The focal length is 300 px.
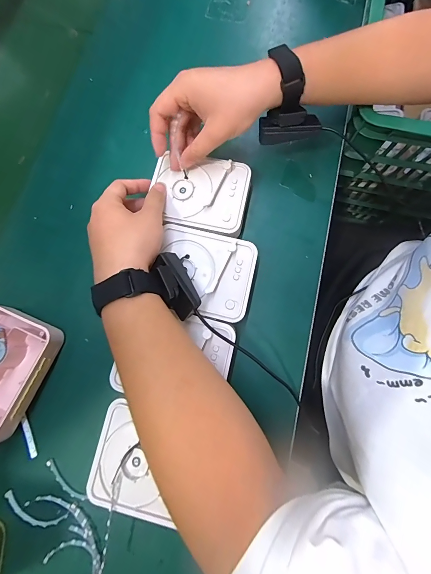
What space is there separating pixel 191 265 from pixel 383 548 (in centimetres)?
27.3

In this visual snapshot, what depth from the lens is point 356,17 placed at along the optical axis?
40.1 centimetres

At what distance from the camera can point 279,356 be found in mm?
393

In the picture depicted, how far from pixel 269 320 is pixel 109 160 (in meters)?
0.340

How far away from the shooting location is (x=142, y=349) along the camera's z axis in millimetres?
272

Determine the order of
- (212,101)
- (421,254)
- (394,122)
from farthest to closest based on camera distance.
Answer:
(421,254) > (394,122) > (212,101)

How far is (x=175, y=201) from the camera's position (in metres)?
0.369

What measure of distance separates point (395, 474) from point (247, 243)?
243 millimetres

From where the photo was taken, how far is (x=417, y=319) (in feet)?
1.219

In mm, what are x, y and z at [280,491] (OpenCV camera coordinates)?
(57, 164, 304)

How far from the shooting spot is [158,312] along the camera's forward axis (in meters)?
0.291

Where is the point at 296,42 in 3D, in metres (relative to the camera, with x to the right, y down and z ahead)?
(0.136, -0.411, 0.415)

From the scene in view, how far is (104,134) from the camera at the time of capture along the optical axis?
17.67 inches

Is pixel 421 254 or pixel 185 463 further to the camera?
pixel 421 254

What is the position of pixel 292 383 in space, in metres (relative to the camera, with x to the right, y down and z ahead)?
(0.091, 0.102, 0.385)

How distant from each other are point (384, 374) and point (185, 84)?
38.0 cm

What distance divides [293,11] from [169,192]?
0.390 meters

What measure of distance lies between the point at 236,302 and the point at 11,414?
270 mm

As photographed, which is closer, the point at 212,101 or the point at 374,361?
the point at 212,101

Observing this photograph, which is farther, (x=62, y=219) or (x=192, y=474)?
(x=62, y=219)

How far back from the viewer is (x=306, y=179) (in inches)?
15.81

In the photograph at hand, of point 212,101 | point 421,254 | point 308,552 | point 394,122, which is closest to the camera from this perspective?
point 308,552

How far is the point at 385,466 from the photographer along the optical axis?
0.964 ft
